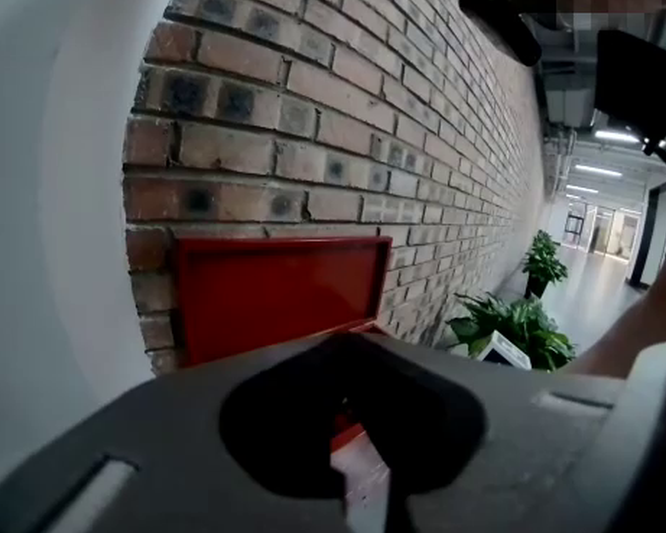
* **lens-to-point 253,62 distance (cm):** 19
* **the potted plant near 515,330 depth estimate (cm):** 62
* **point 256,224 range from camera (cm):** 29
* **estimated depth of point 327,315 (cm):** 41
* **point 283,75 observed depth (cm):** 22
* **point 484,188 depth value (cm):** 83
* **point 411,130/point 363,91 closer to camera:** point 363,91
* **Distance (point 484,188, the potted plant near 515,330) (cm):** 63
